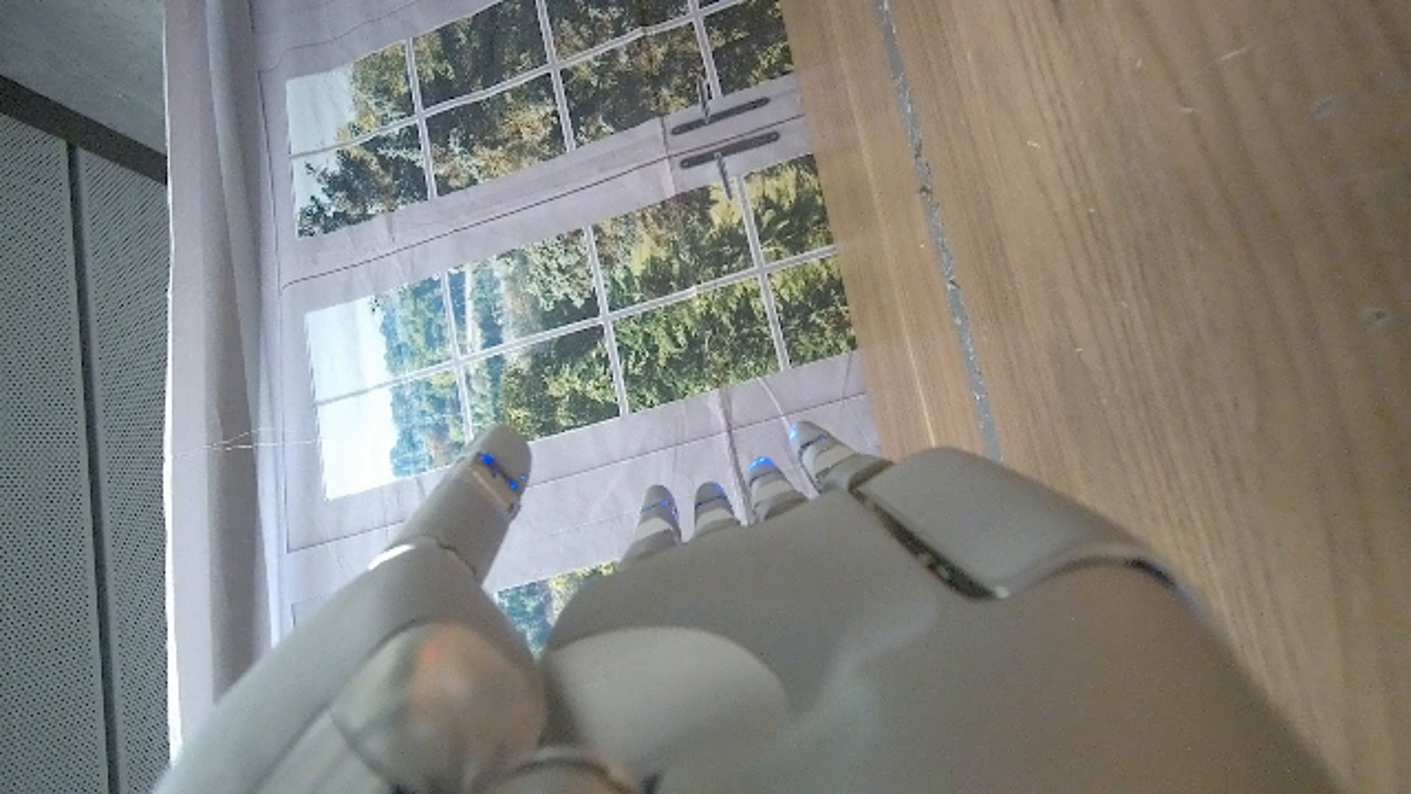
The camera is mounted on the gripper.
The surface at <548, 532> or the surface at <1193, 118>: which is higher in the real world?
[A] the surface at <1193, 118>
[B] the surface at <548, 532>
B
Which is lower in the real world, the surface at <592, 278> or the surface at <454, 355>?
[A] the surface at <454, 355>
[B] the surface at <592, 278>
B
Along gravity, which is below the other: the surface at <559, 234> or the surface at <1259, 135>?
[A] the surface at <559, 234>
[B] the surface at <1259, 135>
B
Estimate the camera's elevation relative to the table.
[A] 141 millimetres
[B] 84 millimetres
A
